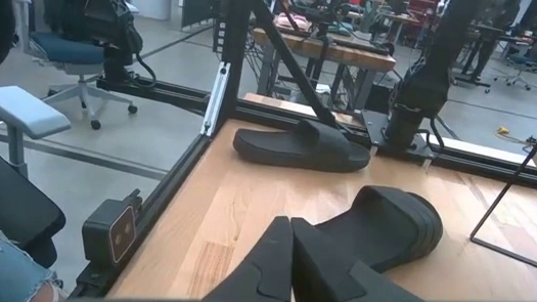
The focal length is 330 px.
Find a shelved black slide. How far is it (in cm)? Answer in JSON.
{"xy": [312, 147], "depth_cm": 54.0}
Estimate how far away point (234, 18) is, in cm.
59.2
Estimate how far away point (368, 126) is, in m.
0.71
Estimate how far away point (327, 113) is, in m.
0.65
